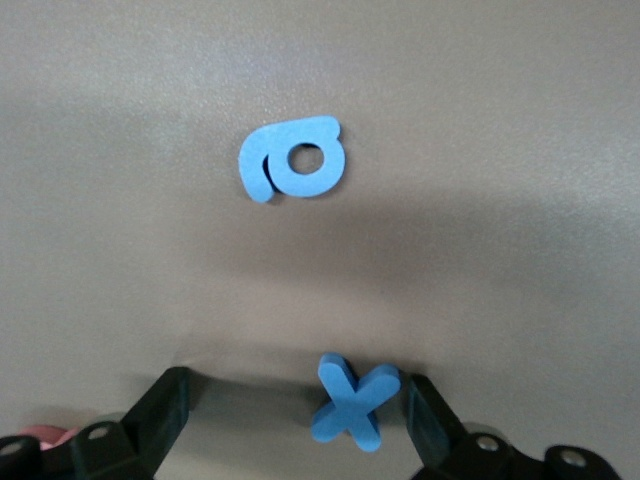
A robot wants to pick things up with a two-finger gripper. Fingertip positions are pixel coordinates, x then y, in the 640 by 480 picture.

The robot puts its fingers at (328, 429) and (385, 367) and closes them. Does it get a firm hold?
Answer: No

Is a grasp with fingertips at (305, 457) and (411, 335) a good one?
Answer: Yes

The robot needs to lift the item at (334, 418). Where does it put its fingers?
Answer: [[282, 383], [417, 414]]

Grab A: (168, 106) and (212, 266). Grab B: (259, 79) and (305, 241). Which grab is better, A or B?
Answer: B

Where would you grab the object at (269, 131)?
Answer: [[280, 86], [304, 228]]

